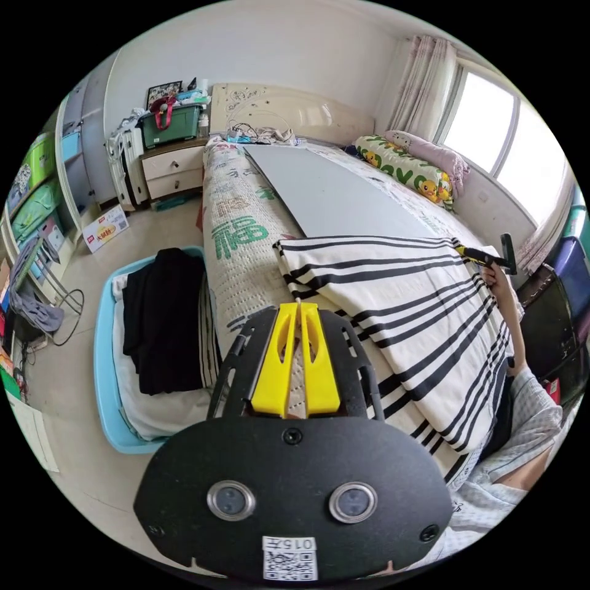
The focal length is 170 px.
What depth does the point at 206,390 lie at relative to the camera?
47.2cm

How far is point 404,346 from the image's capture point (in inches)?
9.55

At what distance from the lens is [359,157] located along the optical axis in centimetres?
186.0

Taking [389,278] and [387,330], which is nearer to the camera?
[387,330]

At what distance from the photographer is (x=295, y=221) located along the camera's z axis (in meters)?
0.423

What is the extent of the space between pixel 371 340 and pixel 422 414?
5.72 inches

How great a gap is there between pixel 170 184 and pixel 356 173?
1.929m

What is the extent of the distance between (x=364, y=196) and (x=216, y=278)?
719 mm

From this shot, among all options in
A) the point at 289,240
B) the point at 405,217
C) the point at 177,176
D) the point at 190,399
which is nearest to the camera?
the point at 289,240

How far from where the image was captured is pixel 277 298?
0.923 ft

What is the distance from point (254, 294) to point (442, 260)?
1.991 feet

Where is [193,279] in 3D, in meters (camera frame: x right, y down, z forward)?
(-0.413, -0.087, 0.612)

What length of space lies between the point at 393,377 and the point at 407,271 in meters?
0.263

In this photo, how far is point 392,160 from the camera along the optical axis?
1.495m

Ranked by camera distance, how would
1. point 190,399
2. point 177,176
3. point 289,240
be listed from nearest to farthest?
1. point 289,240
2. point 190,399
3. point 177,176

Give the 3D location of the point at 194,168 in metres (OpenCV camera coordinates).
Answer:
(-1.125, -1.457, 1.346)

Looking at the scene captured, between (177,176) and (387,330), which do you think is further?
(177,176)

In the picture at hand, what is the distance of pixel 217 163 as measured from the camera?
0.794 m

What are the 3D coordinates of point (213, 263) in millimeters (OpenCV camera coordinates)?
(-186, -84, 353)

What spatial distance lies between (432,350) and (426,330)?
0.134ft

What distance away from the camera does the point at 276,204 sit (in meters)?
0.500

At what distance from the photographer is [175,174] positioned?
1294 mm
